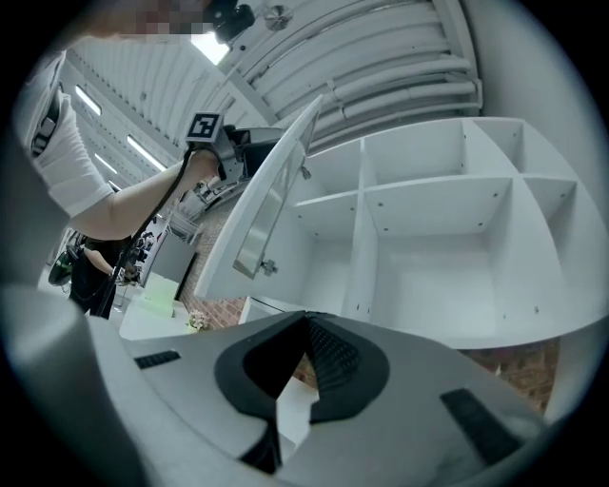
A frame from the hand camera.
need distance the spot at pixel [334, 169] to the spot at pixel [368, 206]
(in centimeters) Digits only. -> 37
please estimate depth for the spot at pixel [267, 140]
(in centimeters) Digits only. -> 24
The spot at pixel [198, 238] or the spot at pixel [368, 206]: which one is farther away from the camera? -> spot at pixel [198, 238]
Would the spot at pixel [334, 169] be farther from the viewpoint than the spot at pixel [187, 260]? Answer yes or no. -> No.
